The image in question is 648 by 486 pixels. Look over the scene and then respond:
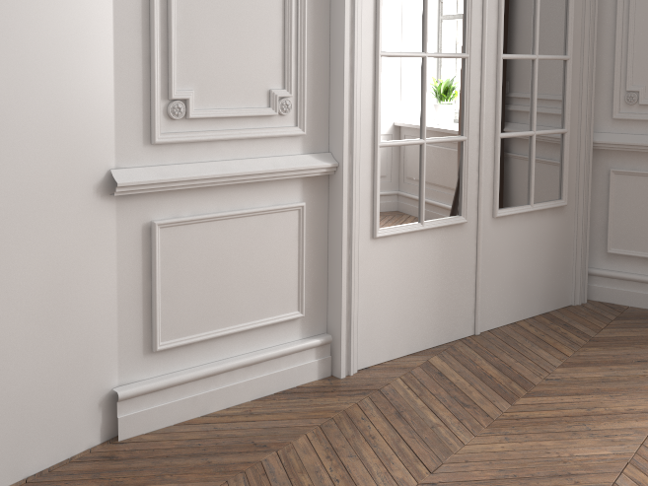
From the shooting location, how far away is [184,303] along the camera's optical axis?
2.82 meters

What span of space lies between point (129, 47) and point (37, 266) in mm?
681

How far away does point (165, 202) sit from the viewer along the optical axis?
272 centimetres

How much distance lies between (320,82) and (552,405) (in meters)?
1.36

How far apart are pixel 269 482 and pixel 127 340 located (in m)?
0.63

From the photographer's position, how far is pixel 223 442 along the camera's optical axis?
2717mm

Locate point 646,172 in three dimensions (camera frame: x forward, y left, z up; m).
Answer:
(4.01, -1.51, 0.33)

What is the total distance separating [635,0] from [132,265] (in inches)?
104

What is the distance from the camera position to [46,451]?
2.55m

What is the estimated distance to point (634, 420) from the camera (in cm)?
286

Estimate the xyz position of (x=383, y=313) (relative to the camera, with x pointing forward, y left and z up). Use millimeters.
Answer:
(3349, -225, -265)

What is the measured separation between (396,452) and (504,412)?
48 cm

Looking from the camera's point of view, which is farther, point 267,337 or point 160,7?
point 267,337

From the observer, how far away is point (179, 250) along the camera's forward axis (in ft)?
9.11

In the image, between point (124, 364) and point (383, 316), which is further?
point (383, 316)

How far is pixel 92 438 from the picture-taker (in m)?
2.68

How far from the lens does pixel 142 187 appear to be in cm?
262

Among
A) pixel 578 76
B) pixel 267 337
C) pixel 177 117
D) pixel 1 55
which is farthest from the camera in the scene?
pixel 578 76

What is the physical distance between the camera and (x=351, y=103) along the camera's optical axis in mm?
3057

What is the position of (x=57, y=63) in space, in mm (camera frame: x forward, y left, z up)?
(2372, 728, 490)

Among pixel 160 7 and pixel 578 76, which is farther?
pixel 578 76

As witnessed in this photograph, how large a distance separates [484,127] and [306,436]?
150cm

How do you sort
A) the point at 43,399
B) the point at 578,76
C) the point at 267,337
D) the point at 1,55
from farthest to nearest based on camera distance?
the point at 578,76 → the point at 267,337 → the point at 43,399 → the point at 1,55
